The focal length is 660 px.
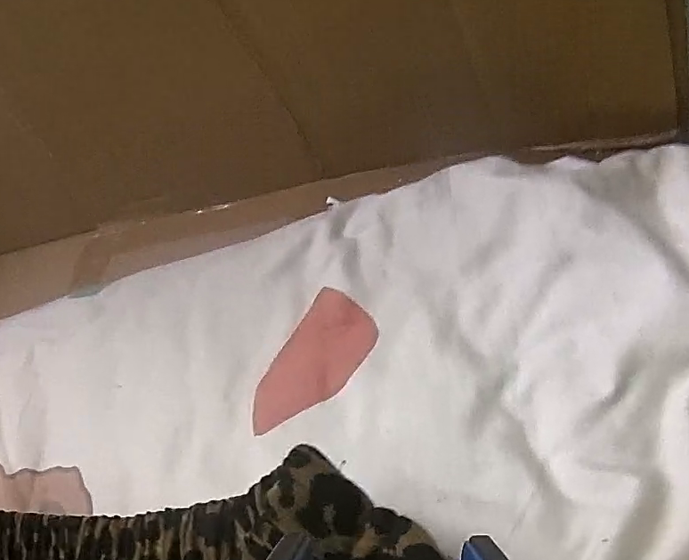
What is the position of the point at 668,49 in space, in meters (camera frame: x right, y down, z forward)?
(0.167, -0.130, 0.307)

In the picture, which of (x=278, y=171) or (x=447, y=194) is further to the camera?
(x=278, y=171)

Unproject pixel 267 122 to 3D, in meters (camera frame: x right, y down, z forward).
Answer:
(-0.050, -0.103, 0.420)

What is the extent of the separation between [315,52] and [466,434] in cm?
23.4

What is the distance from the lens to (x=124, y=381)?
366mm

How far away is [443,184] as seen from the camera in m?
0.342

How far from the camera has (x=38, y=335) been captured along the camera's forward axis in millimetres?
433

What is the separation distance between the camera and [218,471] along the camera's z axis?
0.983 ft

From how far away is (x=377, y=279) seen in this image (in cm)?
33.6

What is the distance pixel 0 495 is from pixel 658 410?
0.355m

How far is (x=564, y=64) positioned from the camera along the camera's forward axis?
33.5 cm

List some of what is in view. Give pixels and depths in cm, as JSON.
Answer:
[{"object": "white bear-print bedsheet", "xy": [584, 341], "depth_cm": 26.1}, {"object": "cardboard", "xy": [246, 47], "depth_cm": 37.8}]

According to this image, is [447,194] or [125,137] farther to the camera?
[125,137]

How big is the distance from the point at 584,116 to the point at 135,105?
0.956 feet

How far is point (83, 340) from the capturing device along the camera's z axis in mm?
408

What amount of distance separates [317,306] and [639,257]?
0.162 metres

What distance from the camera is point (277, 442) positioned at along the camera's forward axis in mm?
298

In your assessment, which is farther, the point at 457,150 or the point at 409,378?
the point at 457,150
